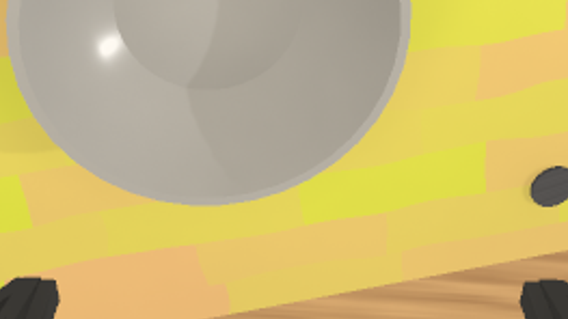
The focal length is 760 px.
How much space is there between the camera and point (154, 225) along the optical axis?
273mm

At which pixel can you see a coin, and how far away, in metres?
(553,186), 0.290 metres

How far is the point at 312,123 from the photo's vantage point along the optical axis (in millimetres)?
236

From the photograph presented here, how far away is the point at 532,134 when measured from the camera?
0.278m

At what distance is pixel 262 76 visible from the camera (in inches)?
9.52

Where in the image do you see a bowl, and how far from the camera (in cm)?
[208,18], 22.8 cm
